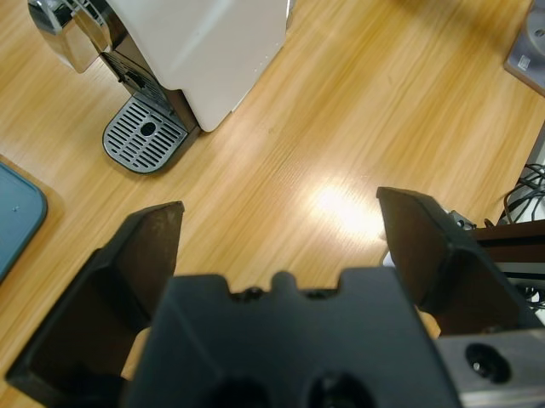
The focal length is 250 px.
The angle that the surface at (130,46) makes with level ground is 83 degrees.
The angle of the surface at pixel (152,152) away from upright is 89 degrees.
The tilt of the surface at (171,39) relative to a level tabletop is 89 degrees.
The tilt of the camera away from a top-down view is 12 degrees.
